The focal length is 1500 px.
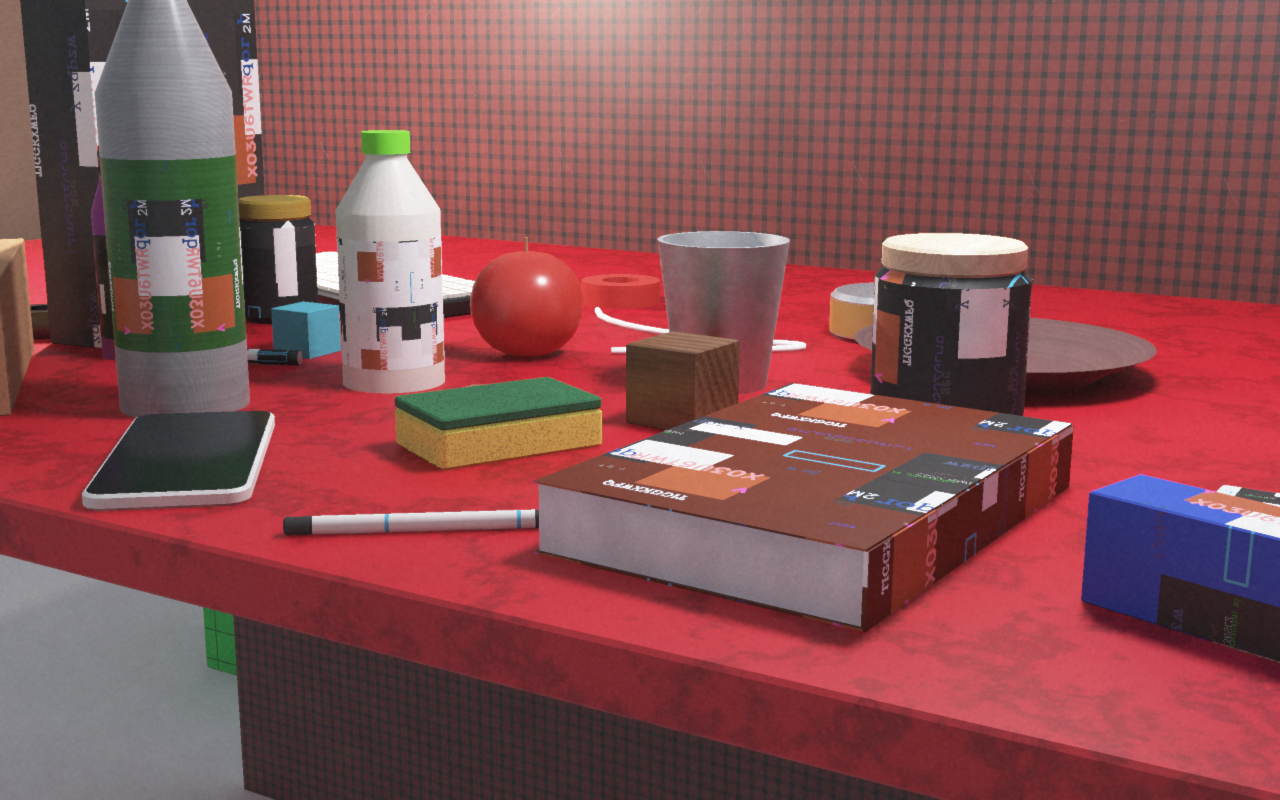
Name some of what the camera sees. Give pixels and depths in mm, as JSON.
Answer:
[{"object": "book", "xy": [807, 500], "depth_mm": 616}, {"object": "sponge", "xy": [497, 422], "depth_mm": 783}]

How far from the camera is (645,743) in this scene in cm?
170.8

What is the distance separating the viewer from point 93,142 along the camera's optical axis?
1.04 meters

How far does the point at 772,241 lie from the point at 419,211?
22.6 cm

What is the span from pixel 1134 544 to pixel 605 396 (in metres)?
0.42

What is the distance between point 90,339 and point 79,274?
0.05m

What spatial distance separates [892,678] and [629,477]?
0.17m

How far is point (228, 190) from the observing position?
2.862 feet

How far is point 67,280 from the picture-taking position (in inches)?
42.32

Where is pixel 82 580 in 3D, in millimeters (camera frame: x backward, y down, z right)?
(-2875, 346, -1067)

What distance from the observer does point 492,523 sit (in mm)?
677

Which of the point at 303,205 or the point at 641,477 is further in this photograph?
the point at 303,205

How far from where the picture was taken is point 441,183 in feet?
5.57

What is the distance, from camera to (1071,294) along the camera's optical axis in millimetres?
1323

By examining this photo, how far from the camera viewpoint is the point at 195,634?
2616 millimetres

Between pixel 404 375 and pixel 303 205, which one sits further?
pixel 303 205

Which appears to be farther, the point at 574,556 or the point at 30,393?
the point at 30,393

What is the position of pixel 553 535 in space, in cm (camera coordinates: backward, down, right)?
(-64.4, 5.8, -3.7)
